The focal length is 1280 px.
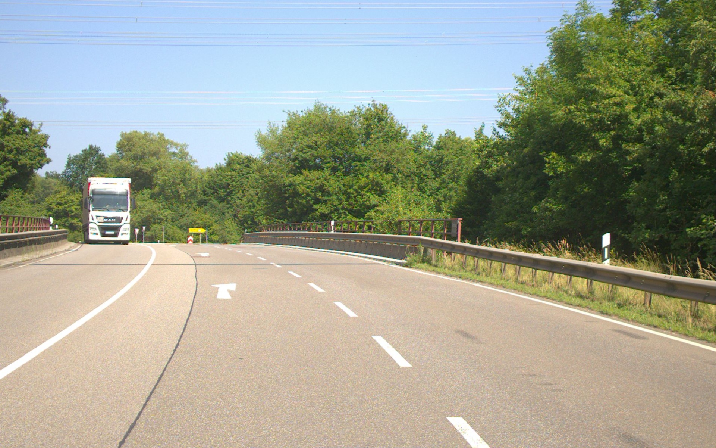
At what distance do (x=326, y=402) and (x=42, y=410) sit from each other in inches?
85.7

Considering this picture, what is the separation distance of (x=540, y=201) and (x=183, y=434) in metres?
30.1

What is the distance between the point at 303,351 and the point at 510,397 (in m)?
3.63

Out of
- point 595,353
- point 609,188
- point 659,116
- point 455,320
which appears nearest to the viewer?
point 595,353

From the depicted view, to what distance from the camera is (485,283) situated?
88.9 ft

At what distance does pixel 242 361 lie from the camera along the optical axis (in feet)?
41.6

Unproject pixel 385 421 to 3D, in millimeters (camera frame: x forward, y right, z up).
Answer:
(9114, 213, -1431)

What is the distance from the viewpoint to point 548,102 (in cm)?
3919

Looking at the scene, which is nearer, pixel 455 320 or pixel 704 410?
pixel 704 410

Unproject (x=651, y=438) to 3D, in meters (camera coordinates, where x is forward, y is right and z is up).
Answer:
(8.53, 1.97, -1.45)

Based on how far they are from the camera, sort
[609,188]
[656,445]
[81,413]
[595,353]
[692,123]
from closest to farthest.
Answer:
[656,445], [81,413], [595,353], [692,123], [609,188]

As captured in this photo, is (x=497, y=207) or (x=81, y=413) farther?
(x=497, y=207)

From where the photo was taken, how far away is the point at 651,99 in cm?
3317

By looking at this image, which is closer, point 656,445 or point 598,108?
point 656,445

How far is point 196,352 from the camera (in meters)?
13.4

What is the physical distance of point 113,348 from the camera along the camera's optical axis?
45.1 ft

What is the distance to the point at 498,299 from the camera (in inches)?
866

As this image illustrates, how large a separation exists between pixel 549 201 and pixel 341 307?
19230mm

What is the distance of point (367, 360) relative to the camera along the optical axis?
12.8 m

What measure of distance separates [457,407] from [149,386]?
8.98 feet

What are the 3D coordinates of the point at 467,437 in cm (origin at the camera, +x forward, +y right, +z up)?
(857, 75, -145)

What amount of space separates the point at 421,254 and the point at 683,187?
9424mm

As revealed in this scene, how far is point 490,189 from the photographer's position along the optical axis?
44.3 metres
